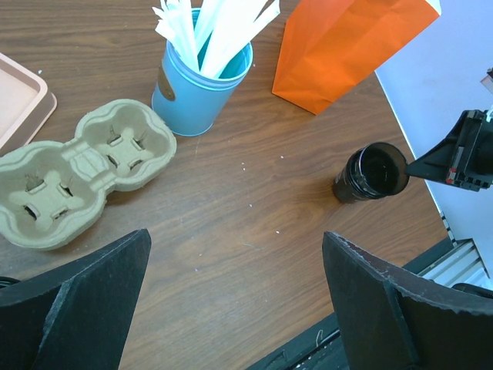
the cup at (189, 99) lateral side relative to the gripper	left
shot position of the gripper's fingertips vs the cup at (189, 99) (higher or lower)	lower
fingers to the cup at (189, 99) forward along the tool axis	26.9cm
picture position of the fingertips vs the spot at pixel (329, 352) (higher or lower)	higher
